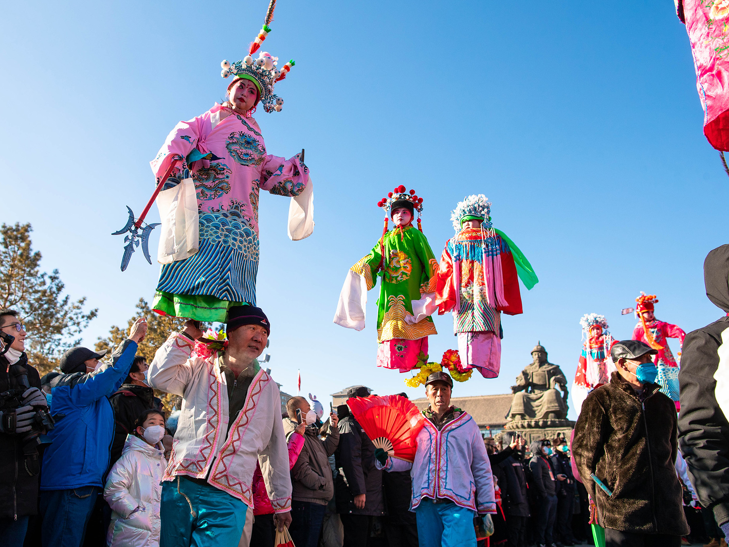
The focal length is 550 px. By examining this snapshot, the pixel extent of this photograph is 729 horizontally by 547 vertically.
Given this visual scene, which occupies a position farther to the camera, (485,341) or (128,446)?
(485,341)

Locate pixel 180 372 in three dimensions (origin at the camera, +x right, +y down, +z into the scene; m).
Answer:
(-1.19, 0.64, 3.50)

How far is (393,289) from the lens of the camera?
23.4 ft

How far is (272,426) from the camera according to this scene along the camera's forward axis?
368 cm

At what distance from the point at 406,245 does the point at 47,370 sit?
21.4 m

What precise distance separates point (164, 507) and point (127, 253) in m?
1.64

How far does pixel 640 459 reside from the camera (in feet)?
13.0

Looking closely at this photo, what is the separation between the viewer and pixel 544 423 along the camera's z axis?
2051cm

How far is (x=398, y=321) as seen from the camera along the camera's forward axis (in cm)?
692

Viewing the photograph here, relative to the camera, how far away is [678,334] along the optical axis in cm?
1006

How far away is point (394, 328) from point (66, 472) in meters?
3.91

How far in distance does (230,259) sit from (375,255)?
3511 mm

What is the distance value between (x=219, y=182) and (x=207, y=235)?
475 millimetres

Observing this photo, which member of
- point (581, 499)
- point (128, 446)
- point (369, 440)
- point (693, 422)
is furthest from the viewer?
point (581, 499)

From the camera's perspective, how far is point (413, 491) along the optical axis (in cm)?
471

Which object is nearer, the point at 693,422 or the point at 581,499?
the point at 693,422

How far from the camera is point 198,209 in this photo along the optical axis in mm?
3952

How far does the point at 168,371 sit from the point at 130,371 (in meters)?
2.09

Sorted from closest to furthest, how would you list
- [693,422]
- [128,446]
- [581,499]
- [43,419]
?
[693,422] < [43,419] < [128,446] < [581,499]

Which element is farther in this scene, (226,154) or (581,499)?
(581,499)

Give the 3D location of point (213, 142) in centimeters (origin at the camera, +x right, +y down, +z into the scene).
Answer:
(-118, -102, 423)

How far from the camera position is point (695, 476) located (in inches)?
117

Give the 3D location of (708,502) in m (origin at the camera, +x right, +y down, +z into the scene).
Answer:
(1.78, 1.19, 2.91)
